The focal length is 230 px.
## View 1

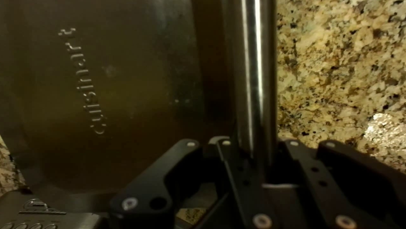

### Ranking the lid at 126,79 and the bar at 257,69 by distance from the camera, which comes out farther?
The more distant is the lid.

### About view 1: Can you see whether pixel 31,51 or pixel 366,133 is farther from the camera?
It's pixel 366,133.

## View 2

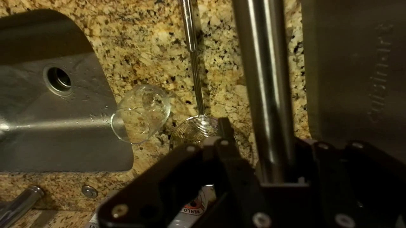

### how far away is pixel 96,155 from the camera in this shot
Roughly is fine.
Maybe 703 mm.

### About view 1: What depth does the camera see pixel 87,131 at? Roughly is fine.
I'd estimate 185 mm.

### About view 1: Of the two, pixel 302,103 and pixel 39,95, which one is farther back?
Pixel 302,103, by depth.

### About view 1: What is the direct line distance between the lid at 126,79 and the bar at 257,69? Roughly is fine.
The distance is about 99 mm.

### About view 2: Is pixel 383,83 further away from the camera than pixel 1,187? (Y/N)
N

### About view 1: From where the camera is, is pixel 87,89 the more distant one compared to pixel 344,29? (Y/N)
N

